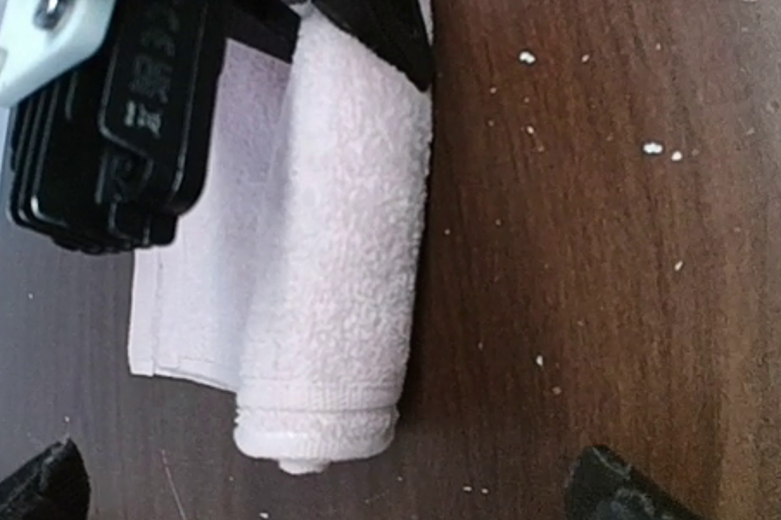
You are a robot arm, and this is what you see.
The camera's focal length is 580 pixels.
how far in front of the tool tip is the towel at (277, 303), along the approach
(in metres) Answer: The forward distance from the fingertips along the gripper's pointing direction to the towel at (277, 303) is 0.050 m.
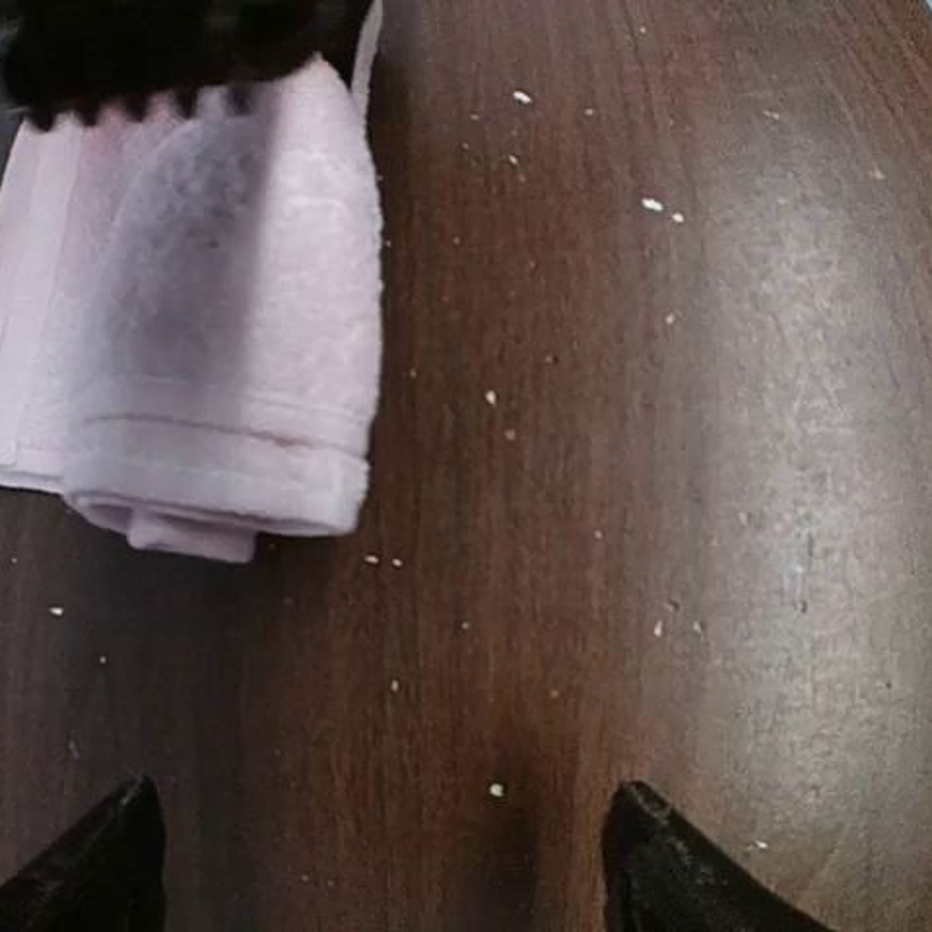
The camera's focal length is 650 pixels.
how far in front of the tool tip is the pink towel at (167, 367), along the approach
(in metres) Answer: The forward distance from the fingertips along the gripper's pointing direction to the pink towel at (167, 367) is 0.040 m.
